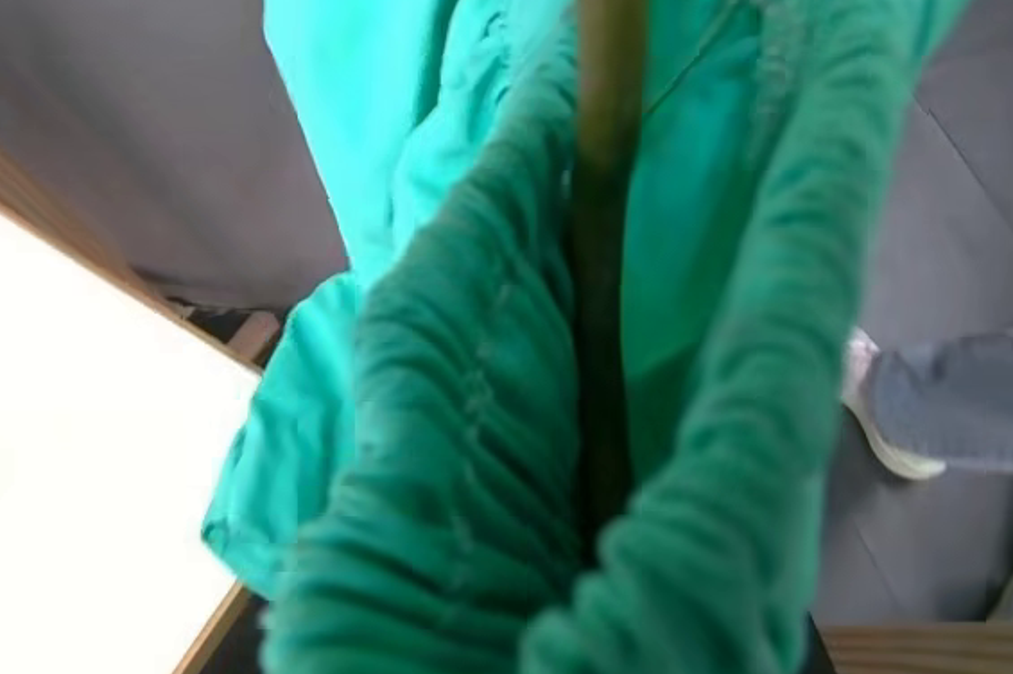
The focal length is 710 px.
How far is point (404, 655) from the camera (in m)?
0.064
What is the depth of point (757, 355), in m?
0.067
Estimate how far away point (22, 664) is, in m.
0.254
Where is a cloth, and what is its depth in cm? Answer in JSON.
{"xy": [1006, 402], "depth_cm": 58.5}
